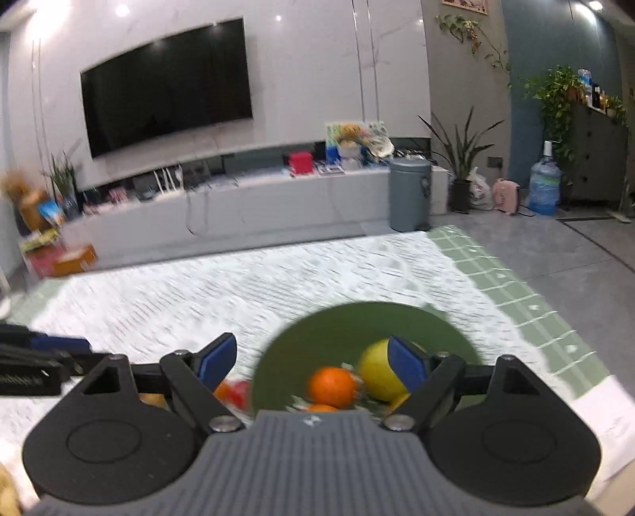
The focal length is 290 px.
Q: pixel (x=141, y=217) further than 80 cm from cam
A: Yes
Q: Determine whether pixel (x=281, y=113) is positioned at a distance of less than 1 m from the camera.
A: No
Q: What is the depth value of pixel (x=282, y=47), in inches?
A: 58.9 in
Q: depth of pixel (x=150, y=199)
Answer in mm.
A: 1728 mm
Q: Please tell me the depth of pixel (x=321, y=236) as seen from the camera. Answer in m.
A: 1.726 m
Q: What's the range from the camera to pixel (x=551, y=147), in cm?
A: 162.3 cm
